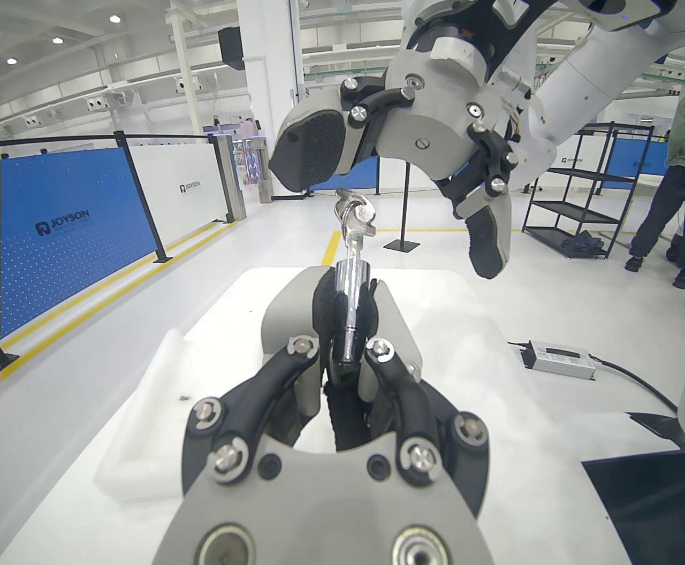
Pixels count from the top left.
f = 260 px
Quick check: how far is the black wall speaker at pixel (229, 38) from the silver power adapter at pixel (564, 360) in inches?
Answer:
That's roughly 223.5 inches.
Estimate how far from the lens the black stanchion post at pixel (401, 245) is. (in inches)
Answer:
It's 99.7 inches away.
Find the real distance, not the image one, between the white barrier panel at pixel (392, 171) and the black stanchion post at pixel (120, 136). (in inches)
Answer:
Somewhere around 164.5 inches.
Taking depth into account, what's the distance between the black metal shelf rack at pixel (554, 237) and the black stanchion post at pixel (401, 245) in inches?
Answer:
Straight line: 60.7 inches.
